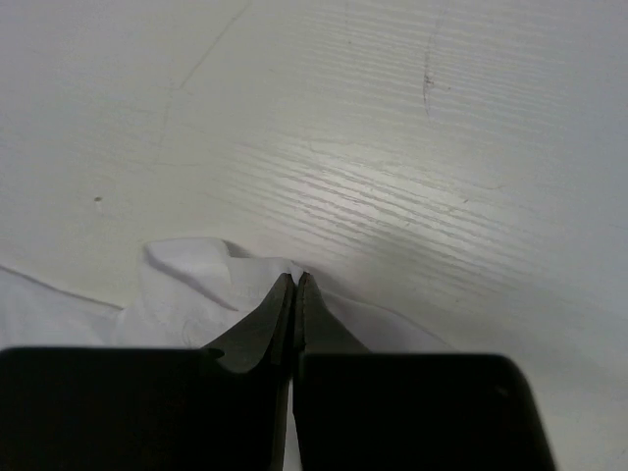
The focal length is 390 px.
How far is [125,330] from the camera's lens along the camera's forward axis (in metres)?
0.194

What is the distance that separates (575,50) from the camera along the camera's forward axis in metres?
0.156

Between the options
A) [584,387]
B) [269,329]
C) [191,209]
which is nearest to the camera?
[269,329]

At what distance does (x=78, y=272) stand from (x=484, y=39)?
225 mm

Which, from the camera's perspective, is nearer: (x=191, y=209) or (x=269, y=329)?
(x=269, y=329)

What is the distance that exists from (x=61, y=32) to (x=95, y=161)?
0.074 metres

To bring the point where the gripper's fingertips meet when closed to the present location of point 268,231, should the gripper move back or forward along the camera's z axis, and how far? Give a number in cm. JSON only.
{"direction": "forward", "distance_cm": 3.1}

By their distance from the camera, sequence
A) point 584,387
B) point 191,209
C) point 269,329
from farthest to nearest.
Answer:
point 191,209
point 584,387
point 269,329

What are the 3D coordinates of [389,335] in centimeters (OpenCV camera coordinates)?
(3.3, 4.1, 16.9)

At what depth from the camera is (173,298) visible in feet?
0.617

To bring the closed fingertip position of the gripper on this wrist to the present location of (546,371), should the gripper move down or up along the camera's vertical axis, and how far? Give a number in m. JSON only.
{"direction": "down", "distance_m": 0.037}

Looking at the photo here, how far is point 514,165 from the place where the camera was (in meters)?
0.160

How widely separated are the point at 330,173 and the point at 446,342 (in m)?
0.090

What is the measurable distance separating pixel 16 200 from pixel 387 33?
21.2cm

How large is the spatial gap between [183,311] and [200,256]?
0.028 meters

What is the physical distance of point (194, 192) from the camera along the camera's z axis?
188mm

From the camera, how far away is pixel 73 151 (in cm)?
20.2

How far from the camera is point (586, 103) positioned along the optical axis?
0.510 feet

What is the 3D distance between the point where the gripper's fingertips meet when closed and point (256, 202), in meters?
0.052

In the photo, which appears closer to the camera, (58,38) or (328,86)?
(328,86)

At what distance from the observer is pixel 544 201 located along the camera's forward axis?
0.518 ft

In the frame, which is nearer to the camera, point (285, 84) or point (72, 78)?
point (285, 84)

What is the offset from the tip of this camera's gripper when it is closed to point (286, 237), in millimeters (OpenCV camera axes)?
(-7, -18, 29)

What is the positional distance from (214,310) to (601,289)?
0.548ft

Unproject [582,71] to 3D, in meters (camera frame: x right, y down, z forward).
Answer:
(0.110, -0.070, 0.156)

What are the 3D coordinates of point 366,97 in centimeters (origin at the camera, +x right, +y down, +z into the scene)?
(2.3, -6.5, 17.3)

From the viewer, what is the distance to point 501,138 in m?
0.161
